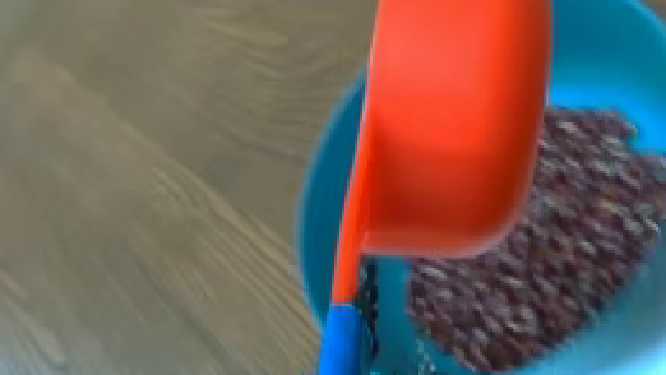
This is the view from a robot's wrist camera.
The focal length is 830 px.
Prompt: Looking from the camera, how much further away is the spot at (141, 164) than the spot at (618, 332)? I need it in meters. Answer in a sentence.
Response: From the camera, the spot at (141, 164) is more distant than the spot at (618, 332) by 0.400 m.

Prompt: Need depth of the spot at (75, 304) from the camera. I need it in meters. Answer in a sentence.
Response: Along the camera's viewing axis, the spot at (75, 304) is 0.636 m out.

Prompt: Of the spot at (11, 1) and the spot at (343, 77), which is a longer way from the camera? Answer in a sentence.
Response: Between the spot at (11, 1) and the spot at (343, 77), the more distant from the lens is the spot at (11, 1).

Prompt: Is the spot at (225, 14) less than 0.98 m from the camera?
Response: yes

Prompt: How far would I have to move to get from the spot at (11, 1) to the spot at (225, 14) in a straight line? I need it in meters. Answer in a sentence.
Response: The distance separating the spot at (11, 1) and the spot at (225, 14) is roughly 0.395 m.

